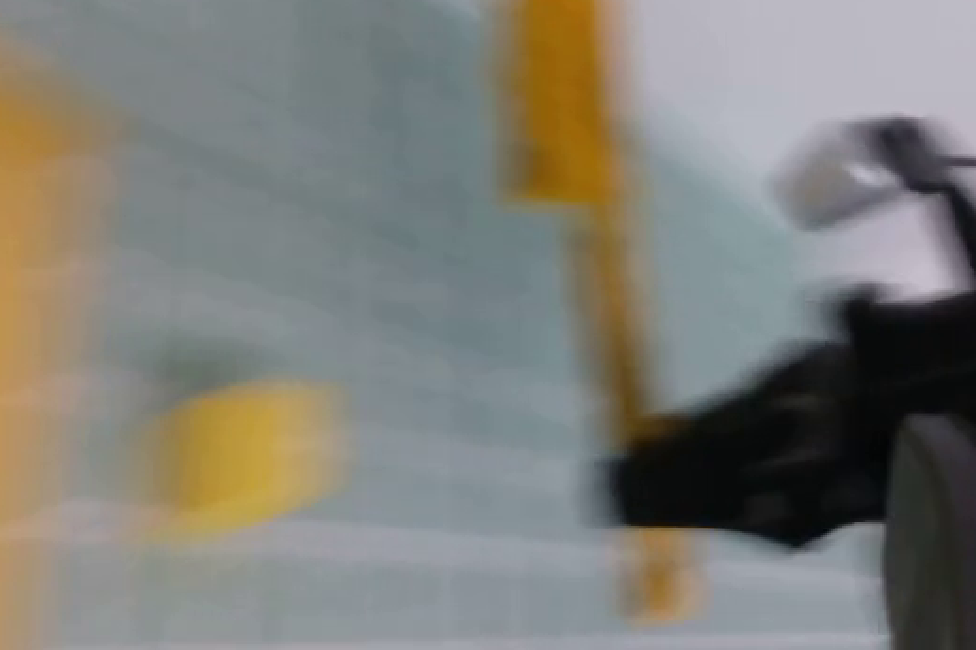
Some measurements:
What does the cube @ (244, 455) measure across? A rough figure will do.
56mm, roughly.
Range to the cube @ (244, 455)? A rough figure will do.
Looks like 454mm.
